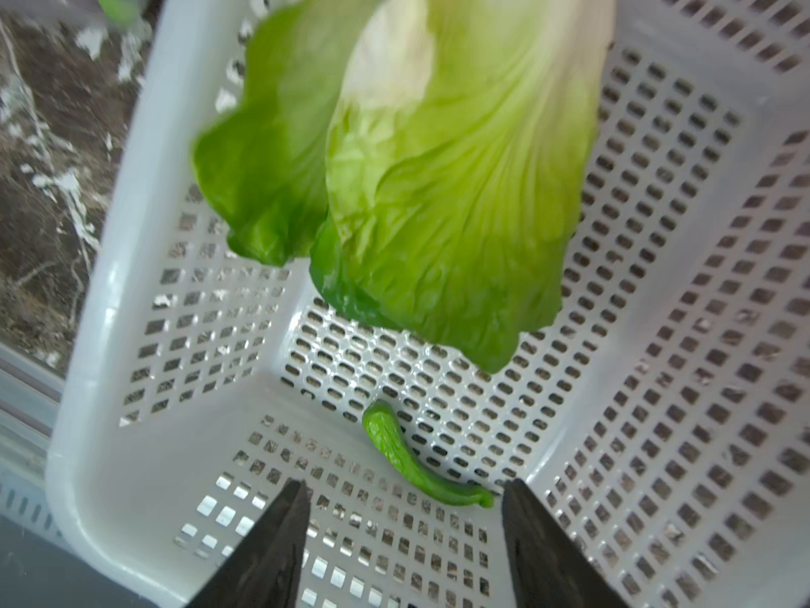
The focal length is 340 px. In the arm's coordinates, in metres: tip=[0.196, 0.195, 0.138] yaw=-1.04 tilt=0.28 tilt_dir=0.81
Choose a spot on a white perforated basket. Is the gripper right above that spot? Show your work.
White perforated basket: pixel (690, 416)
Where the gripper would land: (414, 348)
Error right in the image ~ 0.133 m
Error up in the image ~ -0.012 m
Image right, in the arm's axes = (cos(yaw), sin(yaw)) = (cos(-1.04), sin(-1.04)) = (0.506, -0.862)
Image up, in the arm's axes = (-sin(yaw), cos(yaw)) = (0.862, 0.506)
Move = error right * image right + error up * image up = 0.133 * (0.506, -0.862) + (-0.012) * (0.862, 0.506) = (0.057, -0.121) m
New position = tip + move = (0.196, 0.195) + (0.057, -0.121) = (0.253, 0.074) m
Distance to move = sqrt(0.057**2 + (-0.121)**2) = 0.134 m
Lined up (within 0.02 m)? 0.134 >= 0.02, so no
